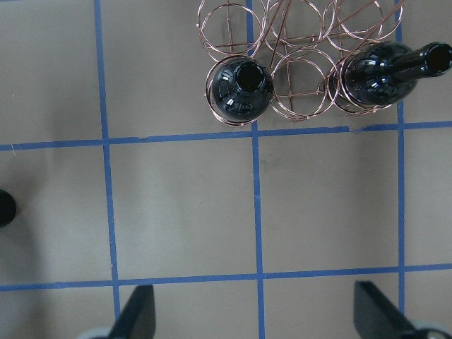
gap fingertips the bottle @ (x=242, y=84): 6.9 inches.
